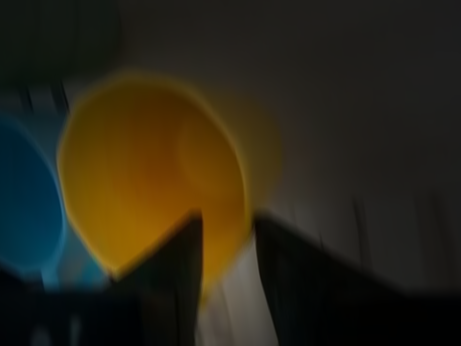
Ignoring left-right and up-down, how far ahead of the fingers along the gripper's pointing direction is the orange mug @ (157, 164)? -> 6.0 cm.
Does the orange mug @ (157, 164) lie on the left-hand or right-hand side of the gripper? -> Left.
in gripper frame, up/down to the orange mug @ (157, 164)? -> 0.5 cm up.
